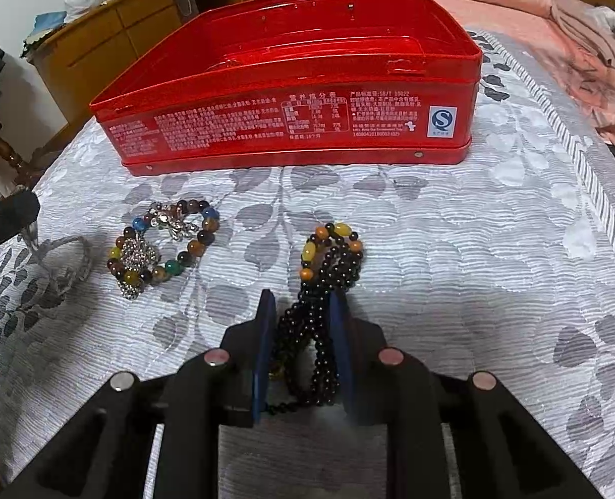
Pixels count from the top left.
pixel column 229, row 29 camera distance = 11.4 in
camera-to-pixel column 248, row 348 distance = 3.4 in
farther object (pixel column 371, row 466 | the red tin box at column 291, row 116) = the red tin box at column 291, row 116
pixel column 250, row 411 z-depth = 2.6 in
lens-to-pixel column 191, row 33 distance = 10.1 in
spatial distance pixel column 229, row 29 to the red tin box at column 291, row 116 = 9.8 in
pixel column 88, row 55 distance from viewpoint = 38.6 in
